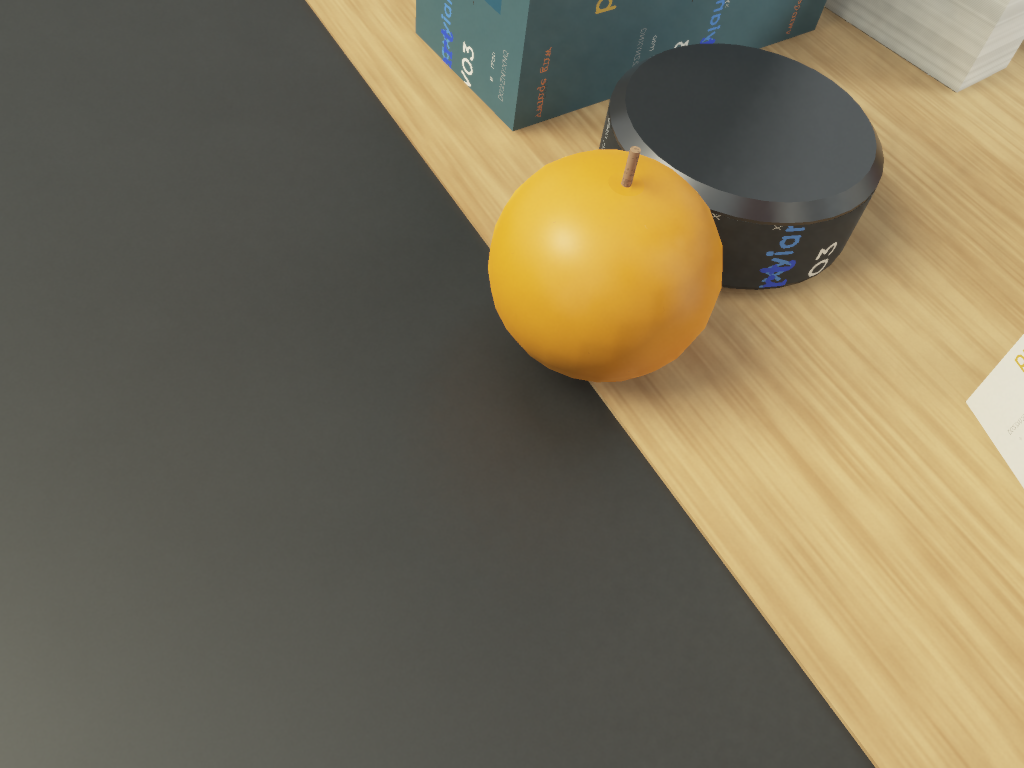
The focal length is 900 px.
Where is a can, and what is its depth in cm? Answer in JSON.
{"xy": [754, 153], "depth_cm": 26.3}
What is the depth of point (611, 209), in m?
0.211
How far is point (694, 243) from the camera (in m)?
0.215
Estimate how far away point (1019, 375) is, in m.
0.239
